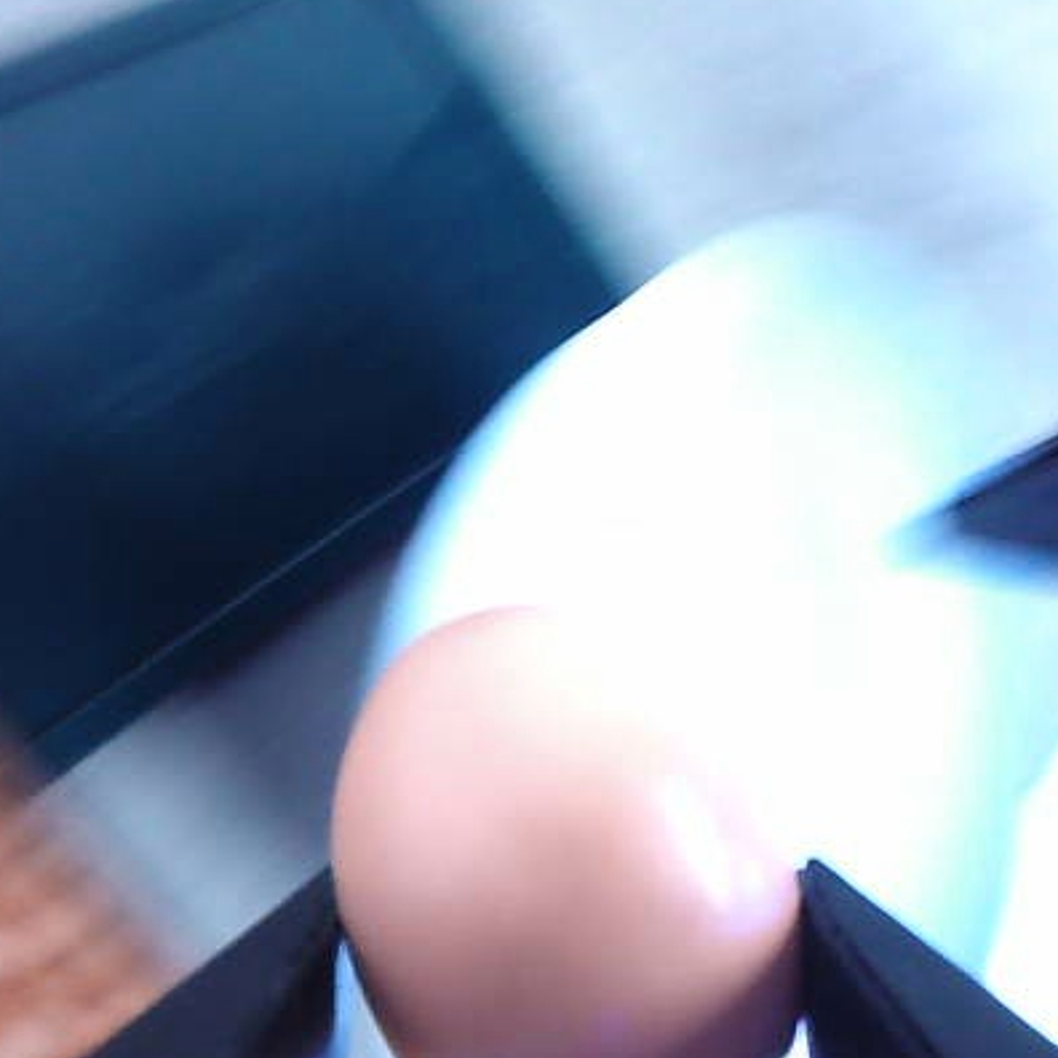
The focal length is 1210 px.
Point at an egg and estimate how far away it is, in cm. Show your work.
Pixel: (567, 891)
Edge pixels: (389, 1044), (728, 771)
Size in the image = sqrt((728 - 389)^2 + (1044 - 771)^2) = 435 px
Real size ≈ 4.0 cm
Distance = focal length * real size / size in the image = 1210 * 4.0 / 435 = 11.1 cm
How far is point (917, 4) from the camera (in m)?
0.550
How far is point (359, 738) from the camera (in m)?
0.119
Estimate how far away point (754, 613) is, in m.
0.283
